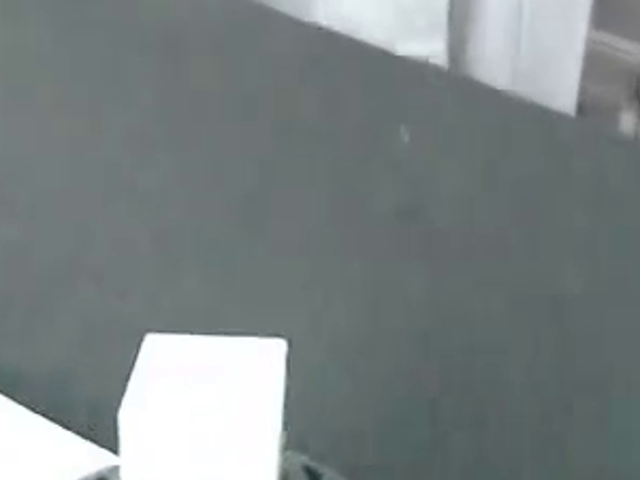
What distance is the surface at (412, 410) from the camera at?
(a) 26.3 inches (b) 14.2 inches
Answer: b
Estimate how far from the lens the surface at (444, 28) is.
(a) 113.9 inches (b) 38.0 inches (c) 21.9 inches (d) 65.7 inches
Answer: c
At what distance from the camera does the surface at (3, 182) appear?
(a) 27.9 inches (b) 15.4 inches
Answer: b
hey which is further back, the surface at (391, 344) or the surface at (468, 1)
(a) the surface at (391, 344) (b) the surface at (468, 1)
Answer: b
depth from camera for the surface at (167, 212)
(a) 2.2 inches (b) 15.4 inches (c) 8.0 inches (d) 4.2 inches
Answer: b
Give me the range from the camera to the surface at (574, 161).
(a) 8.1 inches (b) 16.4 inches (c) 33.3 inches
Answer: b
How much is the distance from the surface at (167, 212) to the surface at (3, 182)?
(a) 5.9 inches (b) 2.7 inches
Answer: b
